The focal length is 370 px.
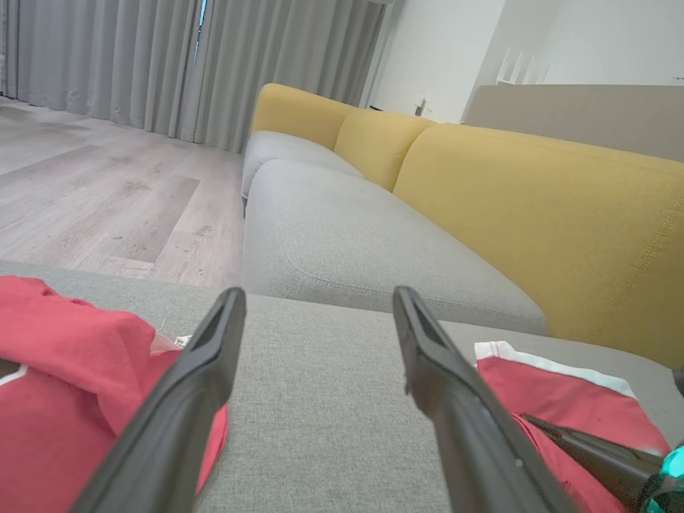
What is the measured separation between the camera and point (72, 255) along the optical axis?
101.0 cm

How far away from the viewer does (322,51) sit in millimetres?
3269

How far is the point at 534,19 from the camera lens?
5.702ft

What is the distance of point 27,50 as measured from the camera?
8.838 ft

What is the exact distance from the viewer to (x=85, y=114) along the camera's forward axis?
9.773ft

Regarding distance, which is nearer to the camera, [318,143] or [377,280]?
[377,280]

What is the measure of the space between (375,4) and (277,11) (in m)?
0.844

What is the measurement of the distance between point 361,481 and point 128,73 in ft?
12.049

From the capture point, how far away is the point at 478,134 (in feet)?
4.166

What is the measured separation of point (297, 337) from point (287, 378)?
6.1cm

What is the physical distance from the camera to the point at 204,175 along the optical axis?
7.616 ft

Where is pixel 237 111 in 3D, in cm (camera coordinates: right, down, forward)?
(-92.0, -127.9, 328.2)

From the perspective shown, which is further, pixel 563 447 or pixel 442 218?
pixel 442 218

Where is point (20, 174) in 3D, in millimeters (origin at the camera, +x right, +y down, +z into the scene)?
(-1341, -347, 1452)

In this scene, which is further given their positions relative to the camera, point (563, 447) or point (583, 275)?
point (583, 275)

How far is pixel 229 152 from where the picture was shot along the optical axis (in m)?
3.280

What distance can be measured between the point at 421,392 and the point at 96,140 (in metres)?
2.845

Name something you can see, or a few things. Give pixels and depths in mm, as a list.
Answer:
- yellow backrest (553, 207): 868 mm
- folded garment (553, 389): 296 mm
- crumpled garment (17, 321): 160 mm
